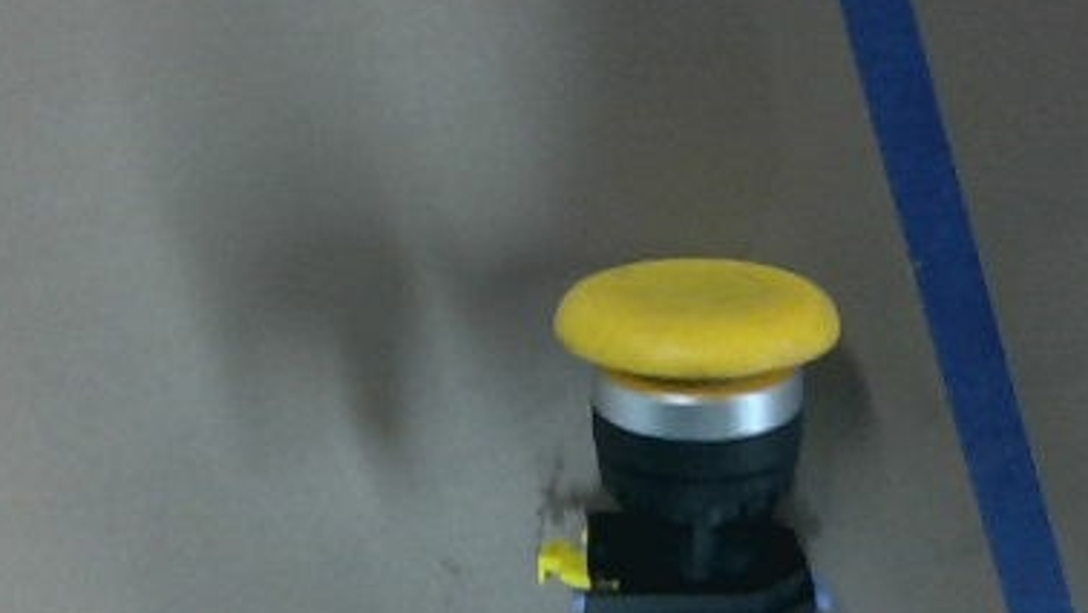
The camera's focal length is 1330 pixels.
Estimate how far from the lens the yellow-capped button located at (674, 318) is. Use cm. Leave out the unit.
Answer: 17
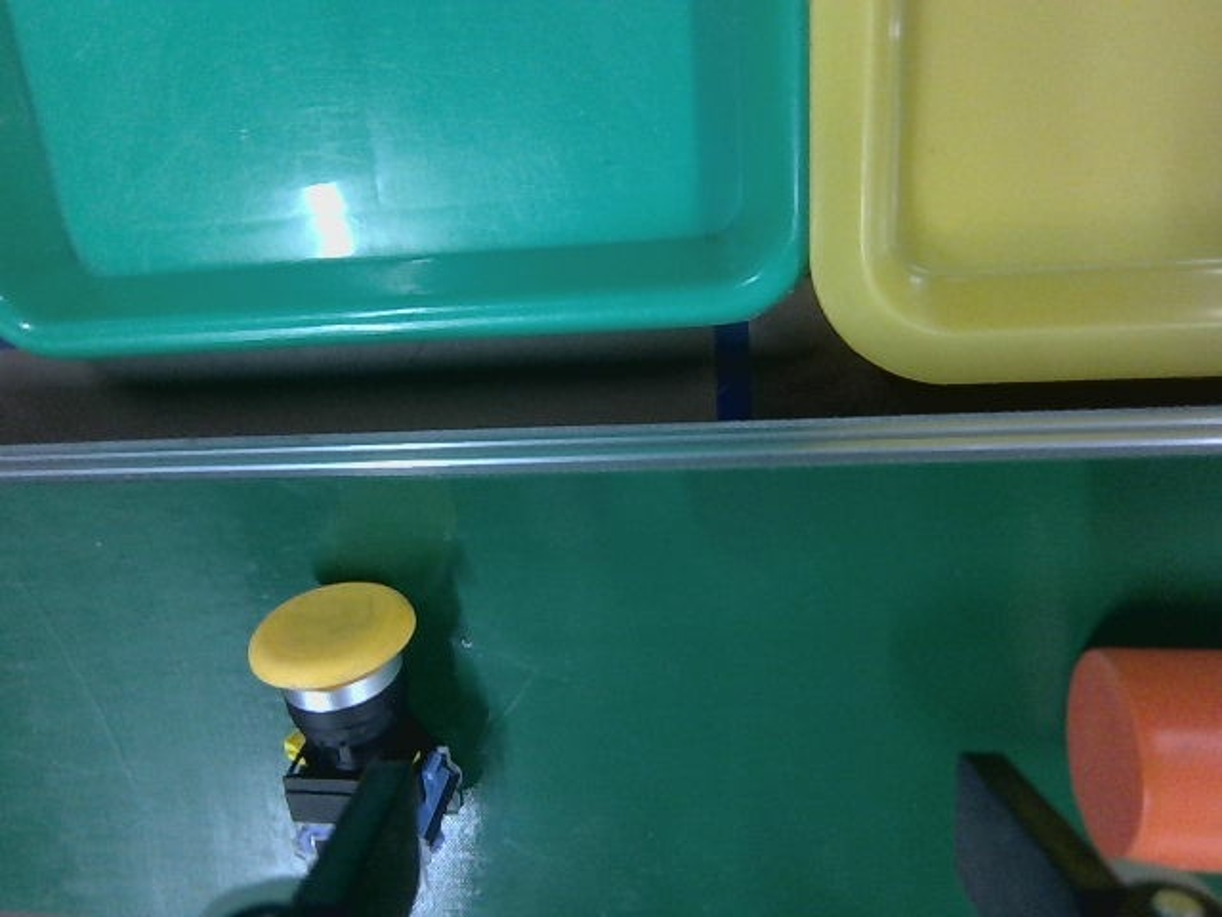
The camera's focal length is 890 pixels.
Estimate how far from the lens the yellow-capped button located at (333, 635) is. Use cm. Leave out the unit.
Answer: 21
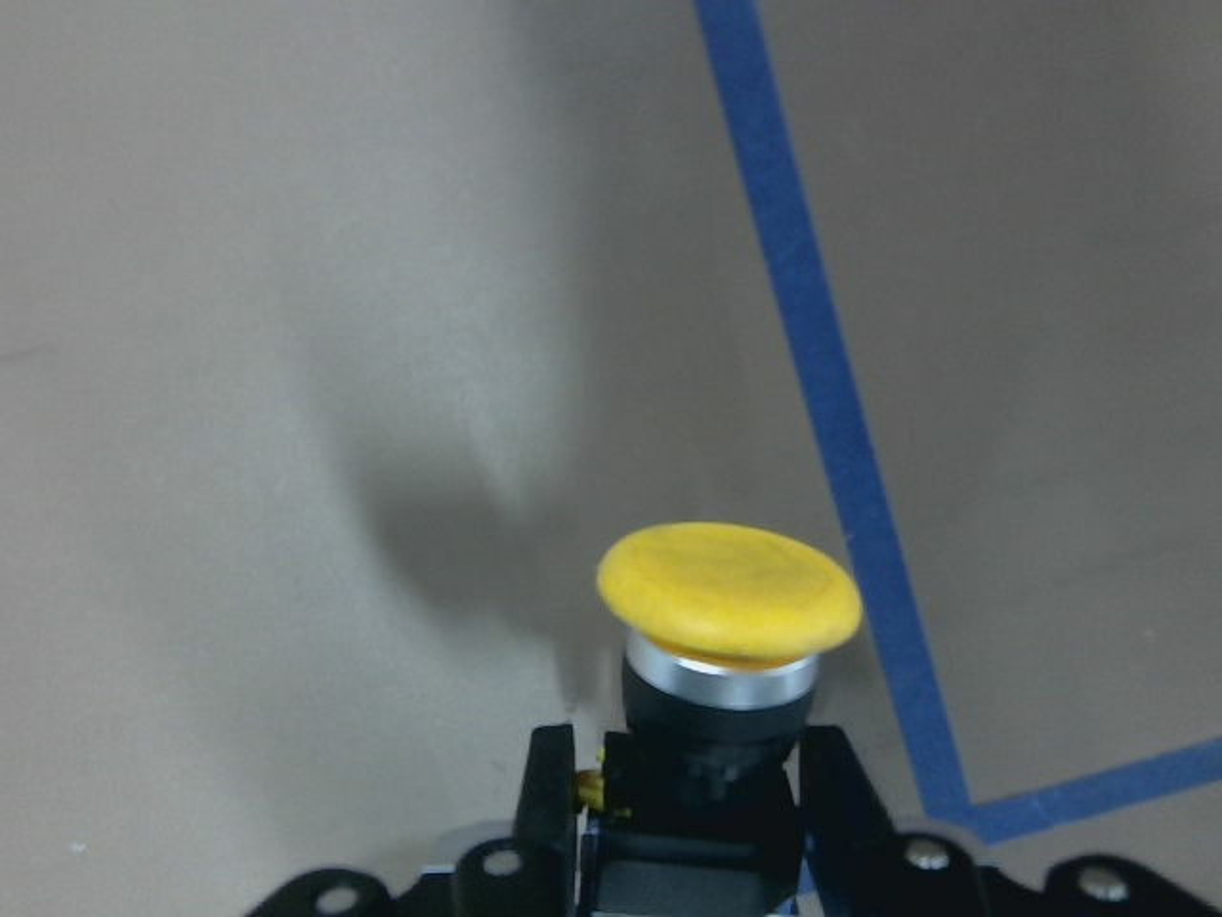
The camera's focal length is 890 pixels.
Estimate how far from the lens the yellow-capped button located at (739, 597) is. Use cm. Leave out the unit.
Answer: 13
